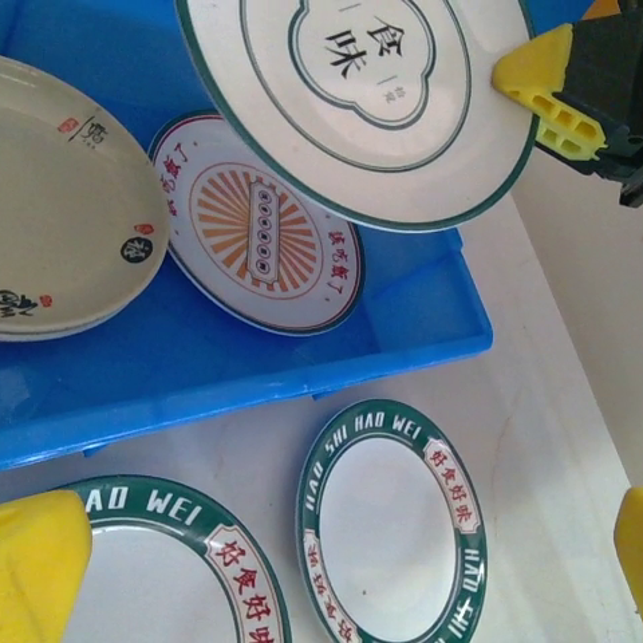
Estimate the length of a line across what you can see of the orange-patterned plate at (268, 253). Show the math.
True size ≈ 16.9 cm
Edge pixels: (151, 155), (347, 315)
Size in the image = √((347 - 151)² + (315 - 155)²) = 253 px
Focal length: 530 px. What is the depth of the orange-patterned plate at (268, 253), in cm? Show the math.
Distance from the camera = focal length · true size / size in the image = 530 · 16.9 / 253 = 35.4 cm
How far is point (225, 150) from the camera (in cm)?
38.8
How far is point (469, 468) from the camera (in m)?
0.46
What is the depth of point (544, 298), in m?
0.69
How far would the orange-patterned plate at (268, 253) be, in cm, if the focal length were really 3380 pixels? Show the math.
Distance from the camera = focal length · true size / size in the image = 3380 · 16.9 / 253 = 225.8 cm
